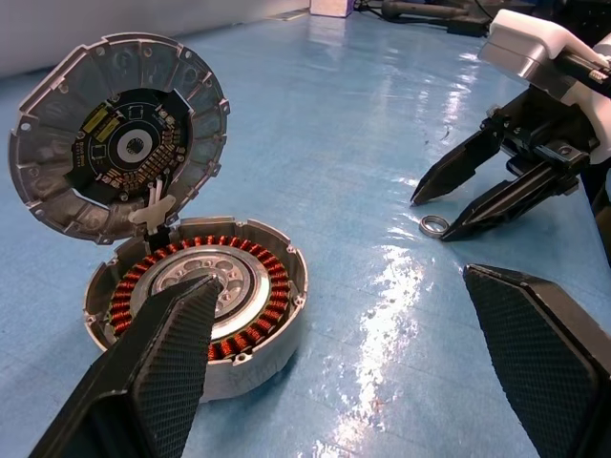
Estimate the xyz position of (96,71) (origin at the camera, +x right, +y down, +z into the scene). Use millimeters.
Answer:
(-72, -55, 128)

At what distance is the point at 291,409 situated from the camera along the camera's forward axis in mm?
147

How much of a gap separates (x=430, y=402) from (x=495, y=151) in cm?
18.2

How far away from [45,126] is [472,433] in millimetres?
190

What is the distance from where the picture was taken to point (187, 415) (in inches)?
3.13

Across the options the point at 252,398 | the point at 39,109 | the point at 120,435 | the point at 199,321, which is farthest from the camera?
the point at 252,398

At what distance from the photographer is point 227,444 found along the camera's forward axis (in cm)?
13.5

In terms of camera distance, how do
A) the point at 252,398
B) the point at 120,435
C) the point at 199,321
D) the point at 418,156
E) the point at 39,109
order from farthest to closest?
the point at 418,156 → the point at 252,398 → the point at 39,109 → the point at 199,321 → the point at 120,435

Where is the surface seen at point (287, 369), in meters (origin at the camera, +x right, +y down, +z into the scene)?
(-0.008, 0.060, 0.161)

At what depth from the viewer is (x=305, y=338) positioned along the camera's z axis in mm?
175

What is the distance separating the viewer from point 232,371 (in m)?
0.129

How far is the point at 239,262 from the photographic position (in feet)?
0.545

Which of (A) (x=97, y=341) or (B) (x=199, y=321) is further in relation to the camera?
(A) (x=97, y=341)

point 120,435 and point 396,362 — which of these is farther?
point 396,362

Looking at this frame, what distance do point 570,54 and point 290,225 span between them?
0.558ft

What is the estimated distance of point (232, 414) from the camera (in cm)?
14.4

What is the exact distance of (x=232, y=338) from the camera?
13.9 cm

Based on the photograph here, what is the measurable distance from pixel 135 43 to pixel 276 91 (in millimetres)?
327

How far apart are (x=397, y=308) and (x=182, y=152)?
0.129m

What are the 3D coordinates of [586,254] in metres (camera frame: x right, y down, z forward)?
(0.180, 0.015, 0.239)

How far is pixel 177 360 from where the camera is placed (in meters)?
0.076

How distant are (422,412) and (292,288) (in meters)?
0.074

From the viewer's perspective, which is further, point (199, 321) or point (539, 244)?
point (539, 244)
